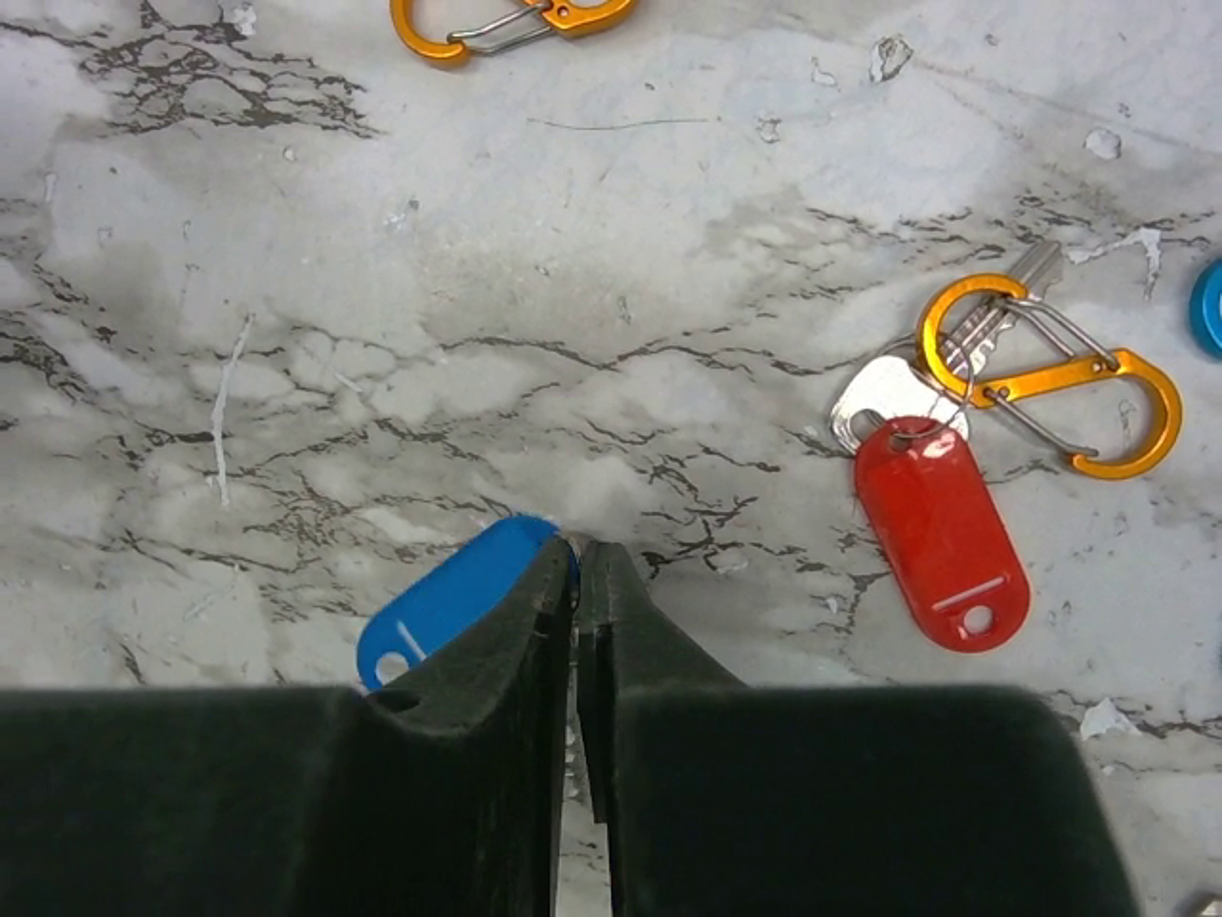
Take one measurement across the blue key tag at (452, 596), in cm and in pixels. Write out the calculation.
Actual size: about 5.1 cm
Edges: (357, 669), (550, 523)
Size in pixels = sqrt((550 - 357)^2 + (669 - 523)^2) = 242 px
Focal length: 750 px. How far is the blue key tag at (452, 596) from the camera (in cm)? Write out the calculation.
Depth = focal length * actual size / size in pixels = 750 * 5.1 / 242 = 15.8 cm
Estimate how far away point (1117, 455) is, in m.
0.14
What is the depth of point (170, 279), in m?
0.17
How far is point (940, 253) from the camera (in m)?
0.14
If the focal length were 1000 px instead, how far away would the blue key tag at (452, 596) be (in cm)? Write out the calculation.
Depth = focal length * actual size / size in pixels = 1000 * 5.1 / 242 = 21.1 cm
